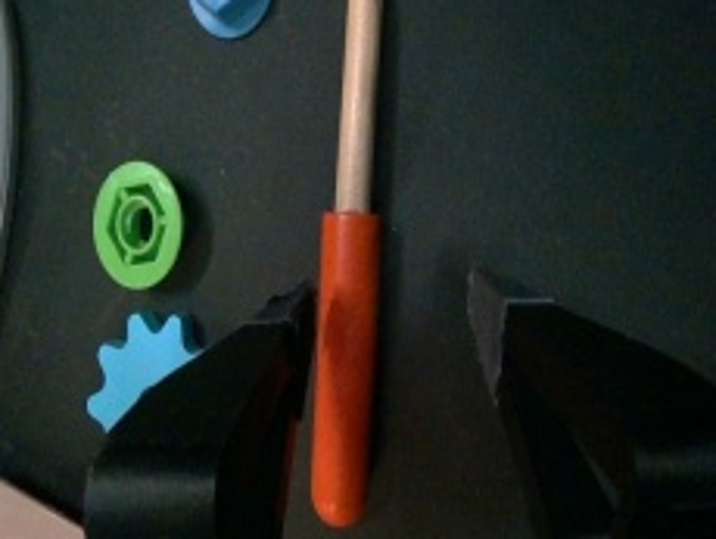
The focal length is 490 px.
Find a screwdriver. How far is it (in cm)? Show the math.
Location: (343, 250)
Edges: (325, 215), (377, 217)
Size in pixels = √((377 − 325)² + (217 − 215)²) = 52 px
Real size ≈ 1.6 cm
Distance from the camera = focal length × real size ÷ size in pixels = 490 × 1.6 ÷ 52 = 15.1 cm
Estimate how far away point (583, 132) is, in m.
0.149
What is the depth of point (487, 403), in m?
0.153
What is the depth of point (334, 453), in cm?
14.7
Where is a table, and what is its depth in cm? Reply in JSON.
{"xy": [577, 63], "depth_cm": 14.9}
